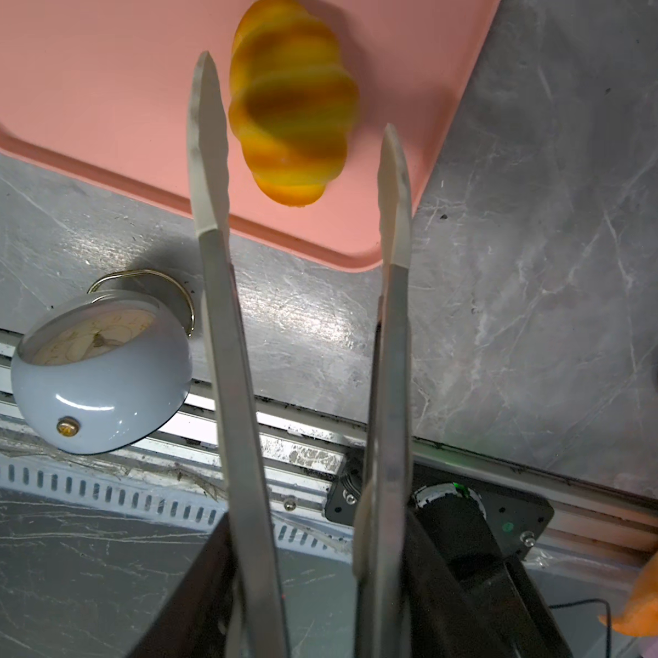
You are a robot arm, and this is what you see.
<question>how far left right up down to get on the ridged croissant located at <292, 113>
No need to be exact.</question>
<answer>Left by 0 inches / up by 4 inches.</answer>
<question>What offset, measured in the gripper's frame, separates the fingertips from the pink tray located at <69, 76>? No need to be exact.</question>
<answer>Left by 5 inches / up by 4 inches / forward by 7 inches.</answer>
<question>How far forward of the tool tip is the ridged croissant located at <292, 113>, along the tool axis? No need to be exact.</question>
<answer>5 inches.</answer>
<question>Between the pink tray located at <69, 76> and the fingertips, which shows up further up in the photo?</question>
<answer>The pink tray located at <69, 76>.</answer>
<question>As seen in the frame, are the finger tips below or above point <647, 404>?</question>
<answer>Below.</answer>
